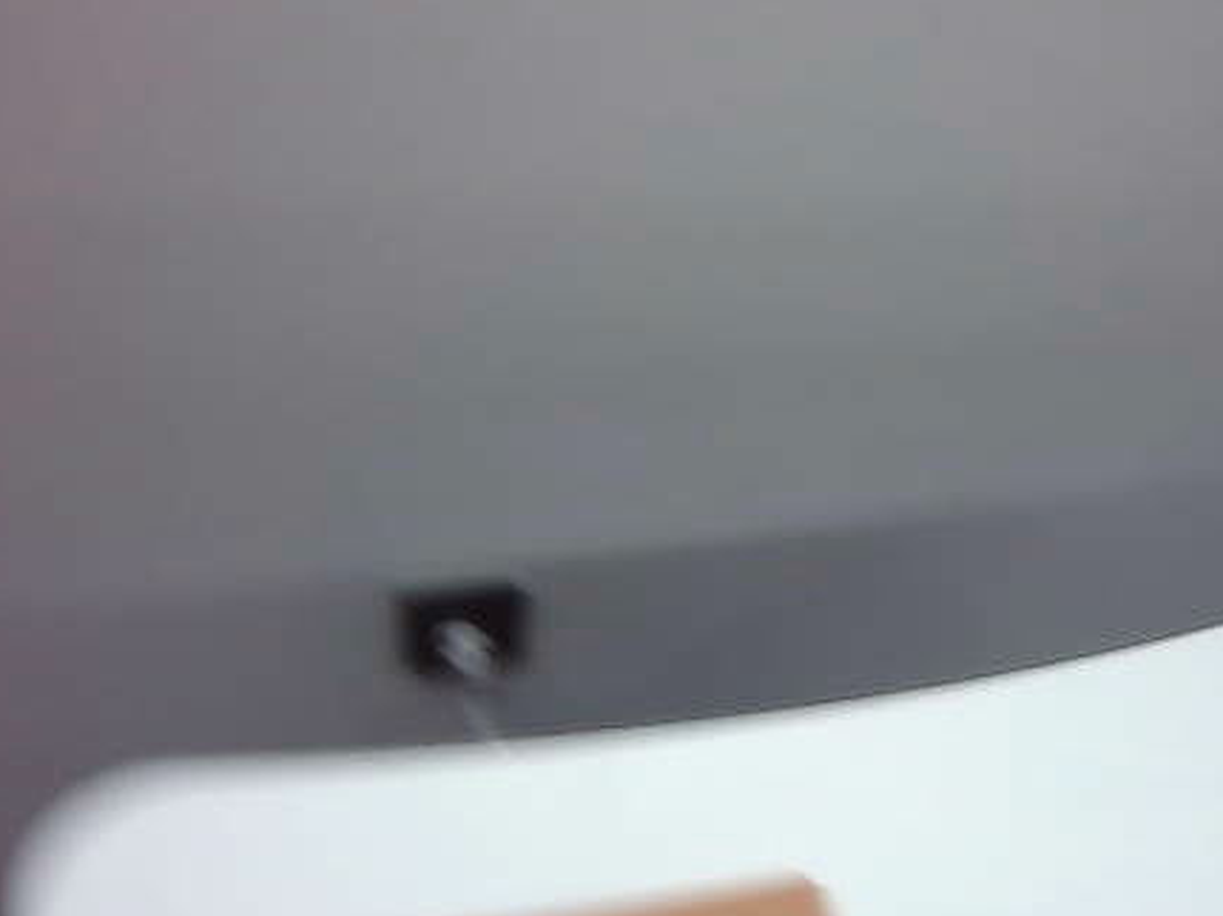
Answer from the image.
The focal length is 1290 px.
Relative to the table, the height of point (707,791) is 0mm.
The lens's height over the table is 428mm.
